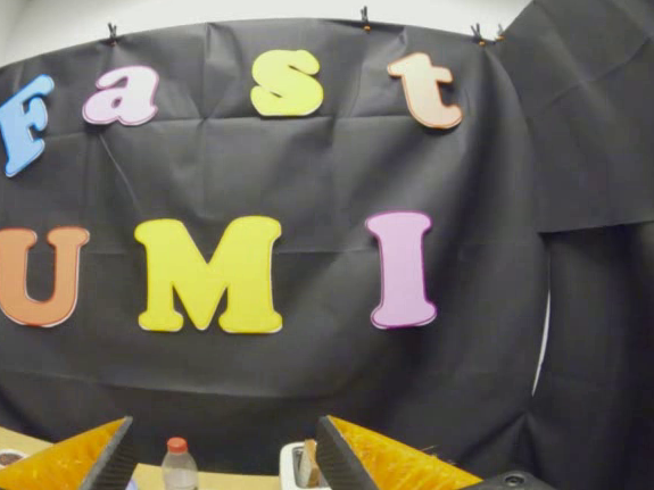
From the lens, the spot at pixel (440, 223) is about 35.3 inches away.
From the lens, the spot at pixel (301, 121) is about 36.7 inches away.
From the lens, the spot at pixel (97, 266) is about 30.8 inches away.
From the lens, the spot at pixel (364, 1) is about 46.6 inches away.
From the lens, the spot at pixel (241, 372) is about 30.9 inches away.
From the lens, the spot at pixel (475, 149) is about 37.6 inches away.
